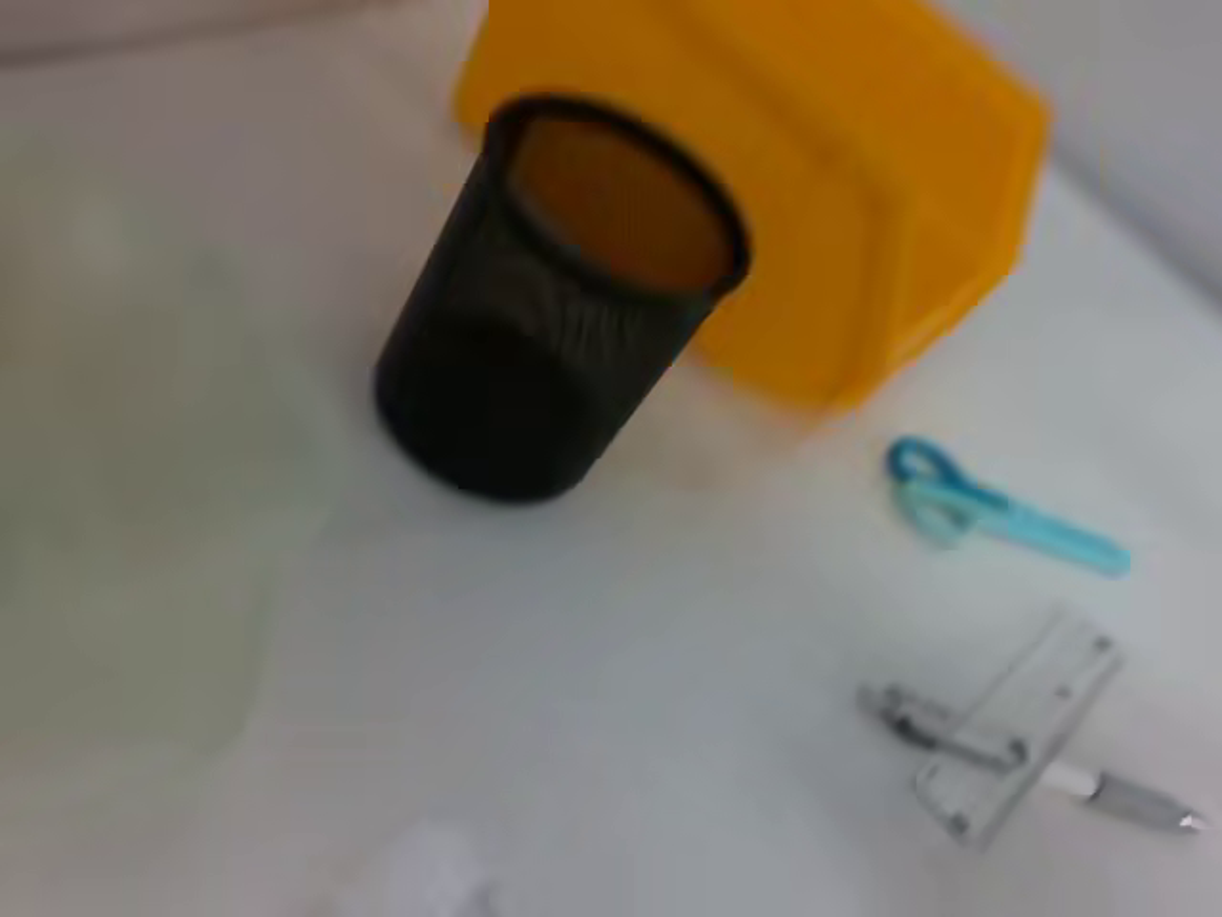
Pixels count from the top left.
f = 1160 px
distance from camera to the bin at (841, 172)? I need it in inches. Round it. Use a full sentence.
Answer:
The bin at (841, 172) lies at roughly 15 in from the camera.
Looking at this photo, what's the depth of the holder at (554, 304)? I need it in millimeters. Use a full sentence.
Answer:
The holder at (554, 304) appears at a camera distance of 314 mm.
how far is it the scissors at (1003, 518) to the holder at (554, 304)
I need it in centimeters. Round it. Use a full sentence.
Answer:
As the crow flies, the scissors at (1003, 518) to the holder at (554, 304) is 25 cm.
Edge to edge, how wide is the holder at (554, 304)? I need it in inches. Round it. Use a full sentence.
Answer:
Side to side, the width of the holder at (554, 304) is about 3 in.
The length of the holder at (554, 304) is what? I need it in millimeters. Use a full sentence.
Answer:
The actual length of the holder at (554, 304) is close to 124 mm.
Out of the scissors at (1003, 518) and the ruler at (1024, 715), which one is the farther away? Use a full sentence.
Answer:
Of the scissors at (1003, 518) and the ruler at (1024, 715), the one sitting further away is the scissors.
